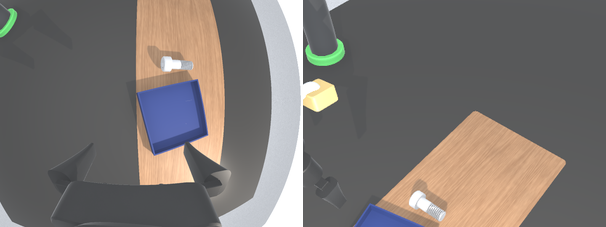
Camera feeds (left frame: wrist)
gripper-frame offset to the bolt (cm; use signs: + is right and down and forward) = (6.4, -9.3, 14.3)
fingertip plane to the tray (cm) = 14.1
the tray left-right offset from the jaws (cm; count right as positive) = 6.3
